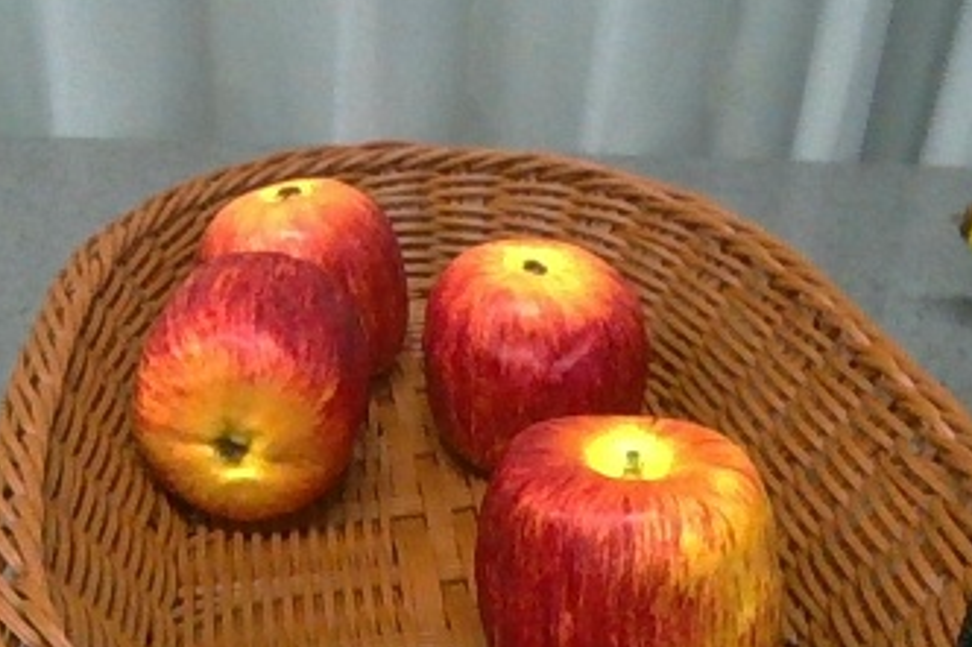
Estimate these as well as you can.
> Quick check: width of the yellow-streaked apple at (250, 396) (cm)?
6.2 centimeters
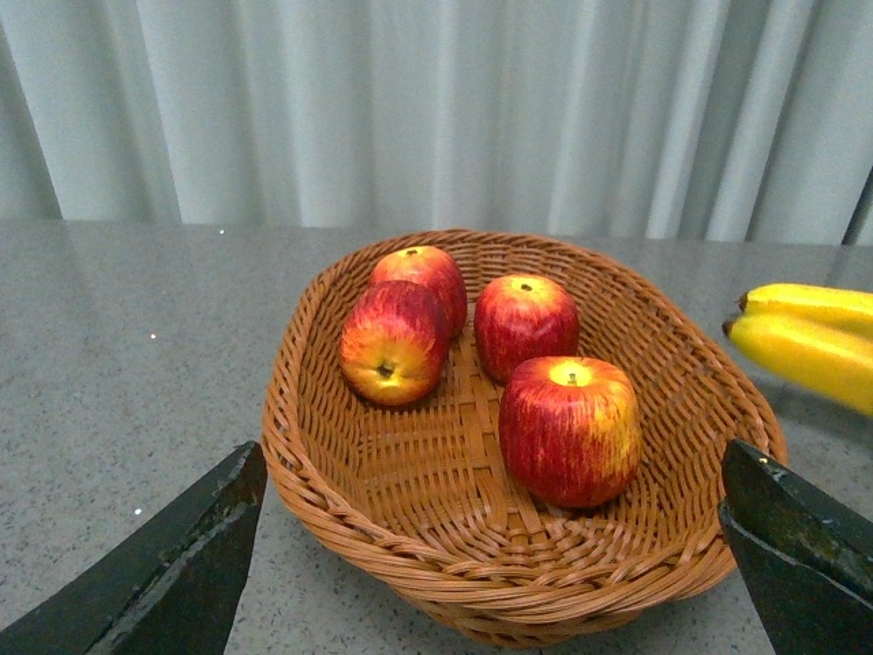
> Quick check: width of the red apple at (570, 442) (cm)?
6.4 centimeters
